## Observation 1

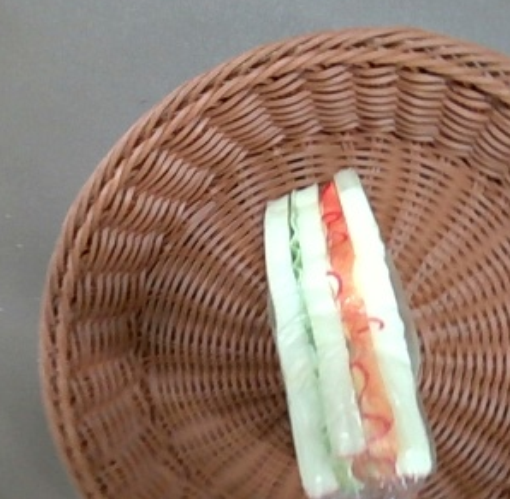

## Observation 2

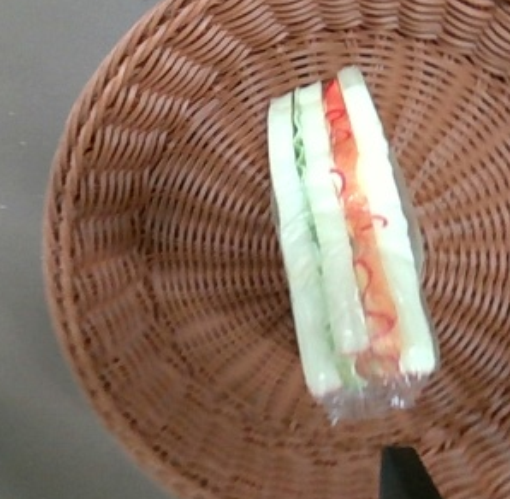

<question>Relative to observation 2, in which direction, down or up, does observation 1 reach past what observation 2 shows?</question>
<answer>Up</answer>
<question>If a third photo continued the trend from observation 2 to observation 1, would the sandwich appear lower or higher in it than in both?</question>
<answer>Lower</answer>
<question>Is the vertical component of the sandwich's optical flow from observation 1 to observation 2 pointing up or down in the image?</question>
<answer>Up</answer>
